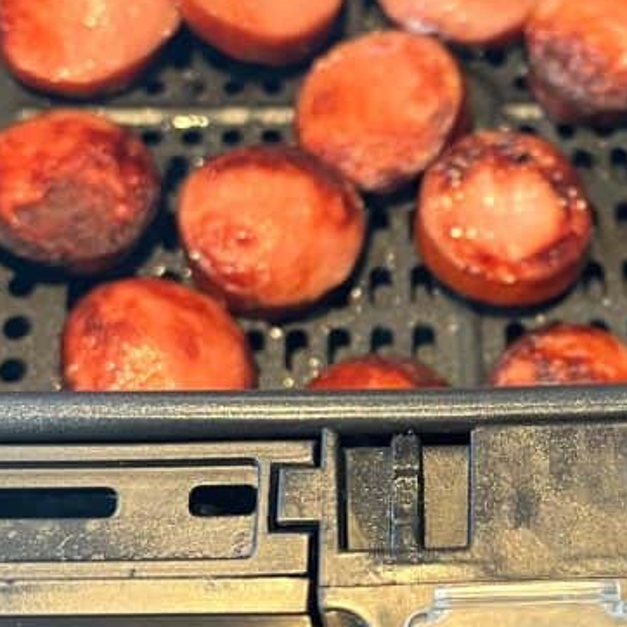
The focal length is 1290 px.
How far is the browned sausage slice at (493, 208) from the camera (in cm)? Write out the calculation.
Opposite edges: (503, 128), (503, 310)
Real size ≈ 4.1 cm
Apparent size = 310 - 128 = 182 px
Depth = focal length * real size / apparent size = 1290 * 4.1 / 182 = 29.1 cm
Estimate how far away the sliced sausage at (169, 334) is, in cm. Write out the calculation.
Opposite edges: (60, 346), (249, 348)
Real size ≈ 3.9 cm
Apparent size = sqrt((249 - 60)^2 + (348 - 346)^2) = 189 px
Depth = focal length * real size / apparent size = 1290 * 3.9 / 189 = 26.6 cm
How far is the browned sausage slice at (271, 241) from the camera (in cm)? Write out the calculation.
Opposite edges: (177, 230), (366, 230)
Real size ≈ 4.2 cm
Apparent size = 366 - 177 = 189 px
Depth = focal length * real size / apparent size = 1290 * 4.2 / 189 = 28.7 cm
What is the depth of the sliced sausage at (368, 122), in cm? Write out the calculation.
Opposite edges: (295, 111), (462, 111)
Real size ≈ 3.9 cm
Apparent size = 462 - 295 = 167 px
Depth = focal length * real size / apparent size = 1290 * 3.9 / 167 = 30.1 cm
